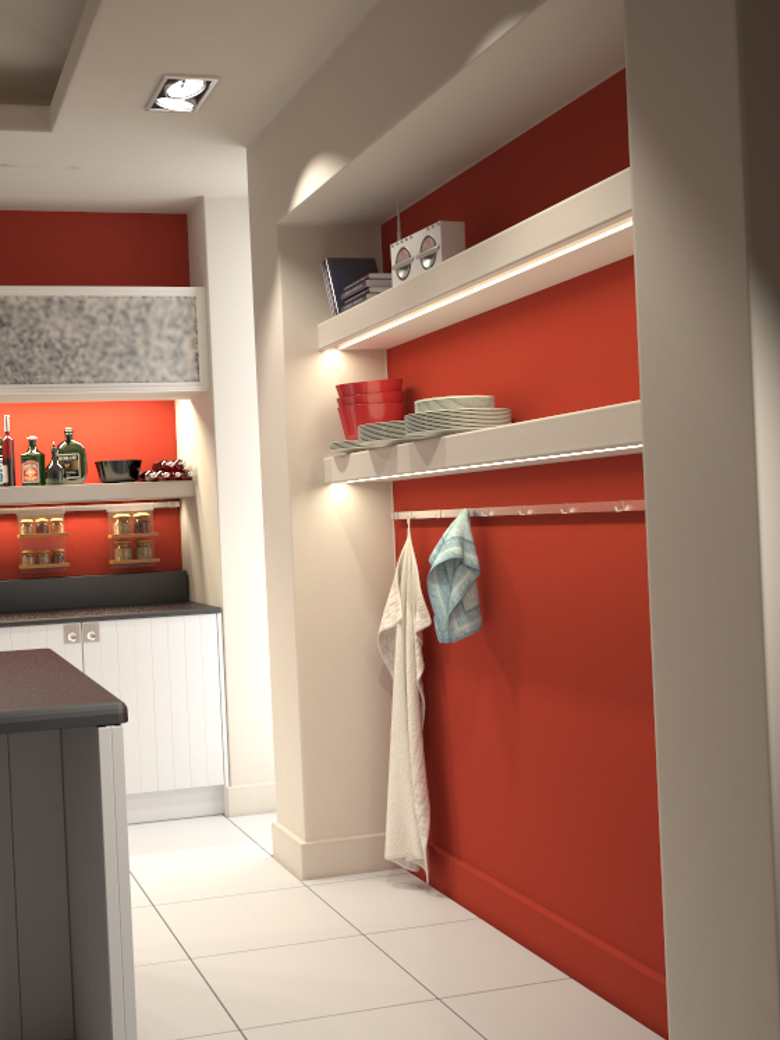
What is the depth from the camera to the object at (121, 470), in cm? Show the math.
Opposite edges: (95, 465), (141, 464)
Real size parallel to the image plane ≈ 24.0 cm
Apparent size = √((141 - 95)² + (465 - 464)²) = 46 px
Focal length ≈ 1240 px
Distance from the camera = focal length · real size / apparent size = 1240 · 24.0 / 46 = 647.0 cm
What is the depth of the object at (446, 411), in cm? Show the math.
Opposite edges: (415, 411), (469, 407)
Real size parallel to the image plane ≈ 17.5 cm
Apparent size = √((469 - 415)² + (411 - 407)²) = 54 px
Distance from the camera = focal length · real size / apparent size = 1240 · 17.5 / 54 = 401.9 cm
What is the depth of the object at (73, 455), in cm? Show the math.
Opposite edges: (66, 427), (77, 484)
Real size parallel to the image plane ≈ 30.3 cm
Apparent size = √((77 - 66)² + (484 - 427)²) = 58 px
Distance from the camera = focal length · real size / apparent size = 1240 · 30.3 / 58 = 647.8 cm
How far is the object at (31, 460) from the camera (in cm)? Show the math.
Opposite edges: (31, 435), (34, 485)
Real size parallel to the image plane ≈ 25.9 cm
Apparent size = √((34 - 31)² + (485 - 435)²) = 50 px
Distance from the camera = focal length · real size / apparent size = 1240 · 25.9 / 50 = 642.3 cm
